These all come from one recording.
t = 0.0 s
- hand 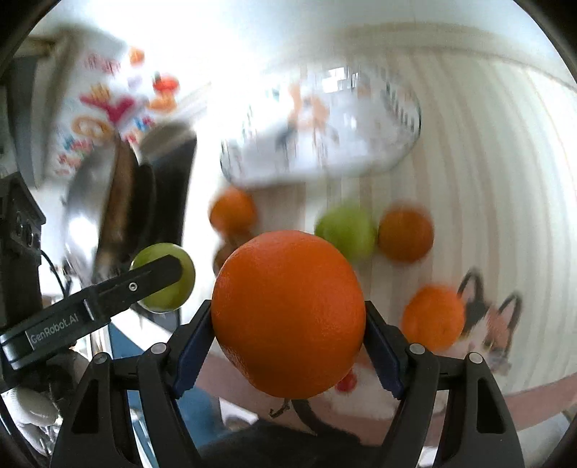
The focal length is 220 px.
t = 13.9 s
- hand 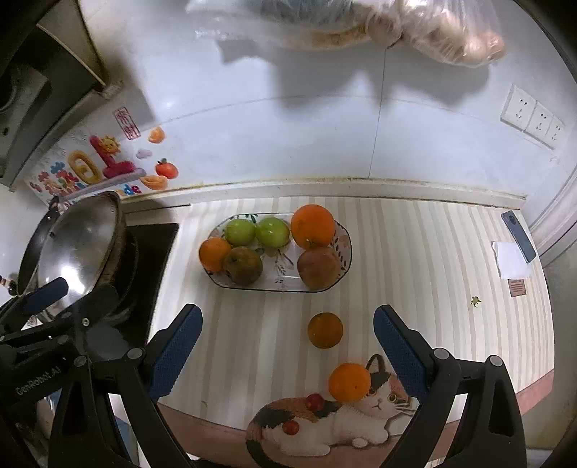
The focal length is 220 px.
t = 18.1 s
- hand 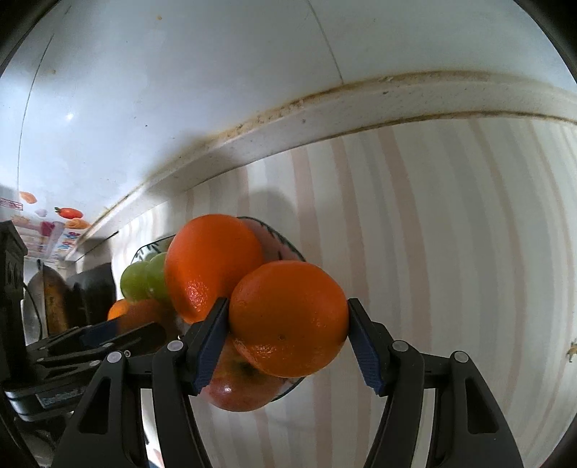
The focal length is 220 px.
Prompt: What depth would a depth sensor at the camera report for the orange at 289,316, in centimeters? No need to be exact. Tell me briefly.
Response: Depth: 9cm.

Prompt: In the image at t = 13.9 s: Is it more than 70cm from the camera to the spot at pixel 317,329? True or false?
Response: False

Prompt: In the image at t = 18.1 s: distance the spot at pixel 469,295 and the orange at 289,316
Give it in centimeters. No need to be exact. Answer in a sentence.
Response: My estimate is 14cm.

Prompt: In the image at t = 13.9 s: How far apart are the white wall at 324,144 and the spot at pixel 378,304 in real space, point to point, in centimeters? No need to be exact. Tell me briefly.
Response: Estimated: 30cm.

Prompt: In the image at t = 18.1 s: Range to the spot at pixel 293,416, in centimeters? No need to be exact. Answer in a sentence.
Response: I'd estimate 16cm.

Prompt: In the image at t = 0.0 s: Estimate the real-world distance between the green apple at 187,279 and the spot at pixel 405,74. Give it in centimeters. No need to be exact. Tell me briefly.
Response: Looks like 36cm.

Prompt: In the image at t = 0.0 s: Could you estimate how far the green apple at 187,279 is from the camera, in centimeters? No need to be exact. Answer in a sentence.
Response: Its depth is about 15cm.

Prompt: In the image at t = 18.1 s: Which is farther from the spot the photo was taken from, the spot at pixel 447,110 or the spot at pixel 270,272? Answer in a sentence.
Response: The spot at pixel 447,110 lies farther out.

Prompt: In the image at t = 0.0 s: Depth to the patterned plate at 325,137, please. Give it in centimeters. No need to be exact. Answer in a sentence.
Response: The camera is 26cm from the patterned plate at 325,137.

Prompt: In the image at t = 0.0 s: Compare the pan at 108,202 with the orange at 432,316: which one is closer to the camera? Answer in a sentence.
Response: The orange is in front.

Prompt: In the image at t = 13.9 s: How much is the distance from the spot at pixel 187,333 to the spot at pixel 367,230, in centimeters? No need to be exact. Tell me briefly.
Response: About 39cm apart.

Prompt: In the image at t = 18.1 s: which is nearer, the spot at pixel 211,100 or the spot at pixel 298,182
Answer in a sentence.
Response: Pretty sure it's the spot at pixel 211,100.

